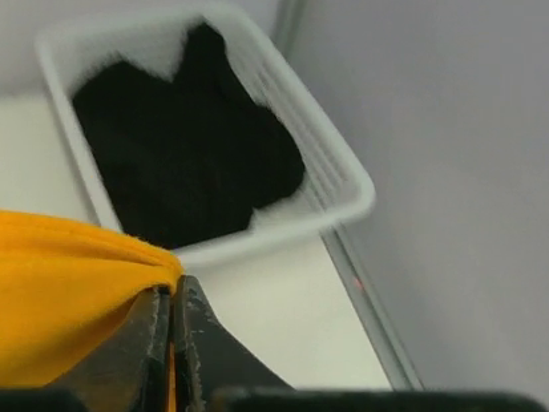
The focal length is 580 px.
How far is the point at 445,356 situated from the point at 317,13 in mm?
416

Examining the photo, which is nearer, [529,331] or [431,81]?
[529,331]

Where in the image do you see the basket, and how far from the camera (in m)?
(350, 193), 0.589 m

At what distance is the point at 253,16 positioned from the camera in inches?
30.02

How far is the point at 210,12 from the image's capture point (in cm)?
71.8

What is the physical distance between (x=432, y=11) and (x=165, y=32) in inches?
12.61

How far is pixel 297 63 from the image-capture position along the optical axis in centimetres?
77.9

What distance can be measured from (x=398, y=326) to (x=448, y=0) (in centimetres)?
32.3

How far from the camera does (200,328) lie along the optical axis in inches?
4.00

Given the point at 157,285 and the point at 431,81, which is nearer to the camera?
the point at 157,285

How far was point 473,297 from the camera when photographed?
540mm

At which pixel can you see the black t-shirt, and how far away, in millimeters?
(185, 148), 633 millimeters

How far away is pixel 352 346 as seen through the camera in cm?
58.7

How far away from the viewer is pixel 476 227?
52.8cm

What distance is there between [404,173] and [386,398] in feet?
1.92

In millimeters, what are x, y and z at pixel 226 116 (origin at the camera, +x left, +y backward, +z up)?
(59, -683, 106)

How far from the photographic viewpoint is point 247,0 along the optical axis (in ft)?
2.43

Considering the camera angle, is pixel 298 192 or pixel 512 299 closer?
pixel 512 299

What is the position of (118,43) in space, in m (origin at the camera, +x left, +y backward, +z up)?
(0.190, -0.682, 0.198)
